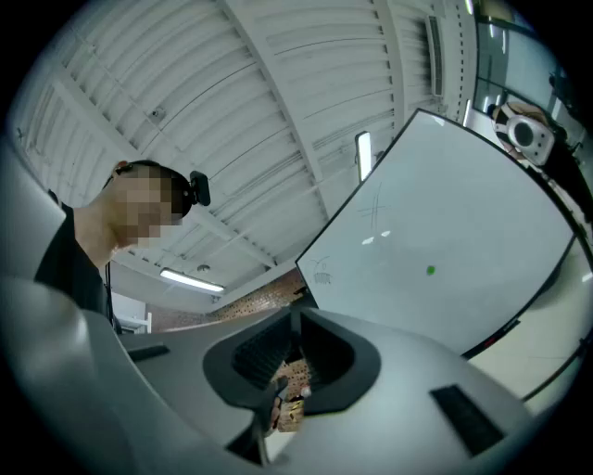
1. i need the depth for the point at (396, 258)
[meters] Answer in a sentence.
I'd say 0.52 metres.
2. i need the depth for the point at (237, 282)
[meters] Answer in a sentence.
I'd say 3.22 metres.
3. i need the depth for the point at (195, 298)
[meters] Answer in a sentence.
I'd say 2.84 metres.
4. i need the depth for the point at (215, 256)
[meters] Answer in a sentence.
I'd say 2.33 metres.
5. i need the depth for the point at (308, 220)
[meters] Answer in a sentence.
I'd say 2.64 metres.
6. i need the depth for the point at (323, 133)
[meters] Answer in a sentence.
I'd say 1.51 metres.
